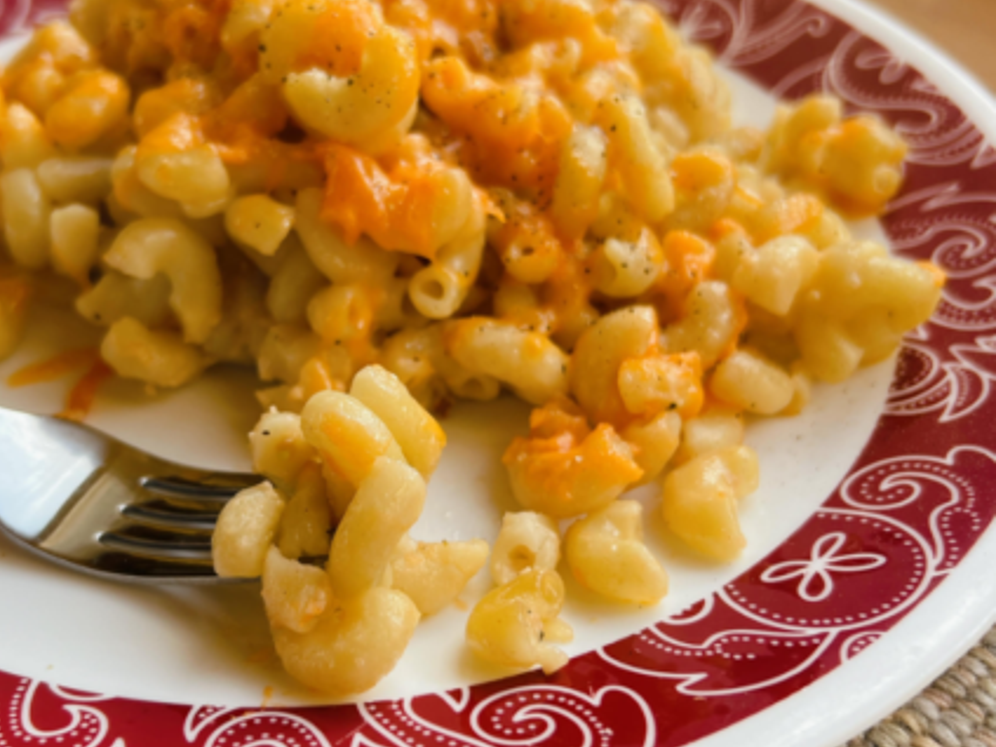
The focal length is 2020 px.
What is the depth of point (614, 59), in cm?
36.1
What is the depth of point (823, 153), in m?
0.377
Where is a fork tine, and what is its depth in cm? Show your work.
Location: (198, 487)
Opposite edges: (142, 487), (259, 480)
Apparent span = √((259 − 142)² + (487 − 480)²) = 117 px
Actual span ≈ 1.9 cm
Distance = focal length × actual span / apparent span = 2020 × 1.9 / 117 = 32.8 cm
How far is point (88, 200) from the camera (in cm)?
35.6
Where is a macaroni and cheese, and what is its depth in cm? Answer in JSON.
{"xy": [412, 243], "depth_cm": 33.3}
